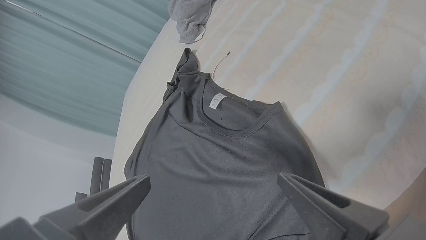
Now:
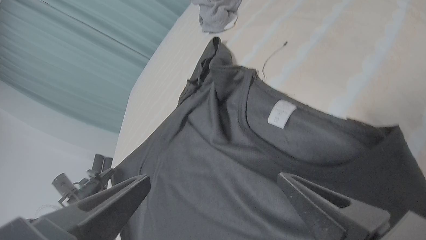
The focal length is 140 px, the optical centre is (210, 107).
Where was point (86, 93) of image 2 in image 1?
[82, 99]
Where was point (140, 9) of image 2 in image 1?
[129, 16]
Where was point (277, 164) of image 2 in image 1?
[215, 132]
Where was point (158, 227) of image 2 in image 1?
[151, 196]
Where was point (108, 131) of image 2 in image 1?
[105, 134]
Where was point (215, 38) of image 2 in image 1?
[187, 49]
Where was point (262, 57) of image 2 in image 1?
[214, 63]
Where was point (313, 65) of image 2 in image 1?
[240, 68]
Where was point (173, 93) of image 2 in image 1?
[160, 92]
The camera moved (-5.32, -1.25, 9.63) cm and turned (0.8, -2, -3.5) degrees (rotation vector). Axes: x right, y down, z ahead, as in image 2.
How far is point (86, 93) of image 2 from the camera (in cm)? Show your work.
Match in image 1: (82, 99)
Lens distortion: too large to triangulate
Depth by eye ≈ 157.0 cm
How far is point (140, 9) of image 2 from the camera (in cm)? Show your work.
Match in image 1: (129, 16)
Lens distortion: too large to triangulate
Depth by eye ≈ 111.8 cm
